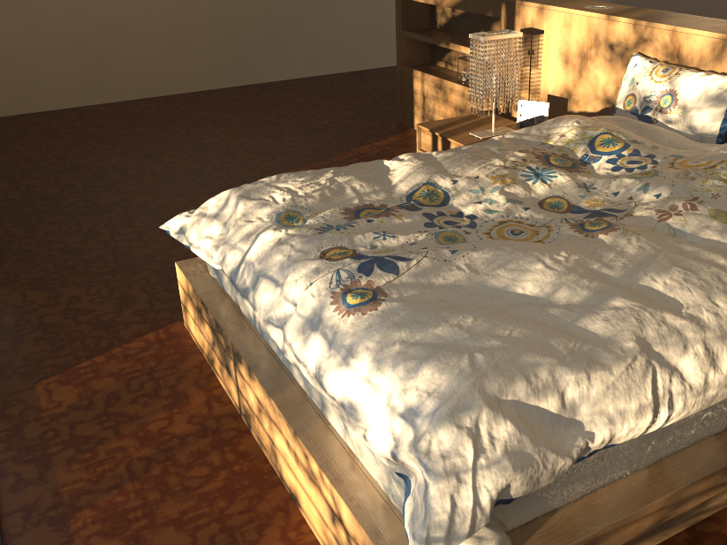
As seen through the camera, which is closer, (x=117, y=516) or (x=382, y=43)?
(x=117, y=516)

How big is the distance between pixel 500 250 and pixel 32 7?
5063 mm

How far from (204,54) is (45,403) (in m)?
4.52

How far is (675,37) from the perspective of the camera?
10.4ft

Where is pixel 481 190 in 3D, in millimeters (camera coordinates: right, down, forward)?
(392, -272, 2554)

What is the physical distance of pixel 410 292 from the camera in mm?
1946

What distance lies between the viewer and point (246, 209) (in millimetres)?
2498

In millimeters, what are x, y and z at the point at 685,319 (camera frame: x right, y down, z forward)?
(755, 110, 1791)

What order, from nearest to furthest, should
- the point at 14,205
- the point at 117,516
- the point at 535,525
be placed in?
the point at 535,525 < the point at 117,516 < the point at 14,205

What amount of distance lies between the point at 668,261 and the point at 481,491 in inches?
35.5

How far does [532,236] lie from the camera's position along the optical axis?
88.3 inches

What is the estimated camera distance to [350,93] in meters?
6.41

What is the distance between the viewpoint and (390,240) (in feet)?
7.28

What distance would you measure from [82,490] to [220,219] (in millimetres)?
903

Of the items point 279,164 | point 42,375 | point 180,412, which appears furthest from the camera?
point 279,164

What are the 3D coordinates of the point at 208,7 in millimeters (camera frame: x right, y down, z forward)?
(-1264, -2176, 6407)

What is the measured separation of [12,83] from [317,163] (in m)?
2.77

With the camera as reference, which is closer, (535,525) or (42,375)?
(535,525)

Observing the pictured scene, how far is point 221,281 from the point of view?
2695mm

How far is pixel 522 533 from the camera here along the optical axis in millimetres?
1642

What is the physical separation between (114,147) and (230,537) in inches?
147

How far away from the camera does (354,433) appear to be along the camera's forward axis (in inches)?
72.8
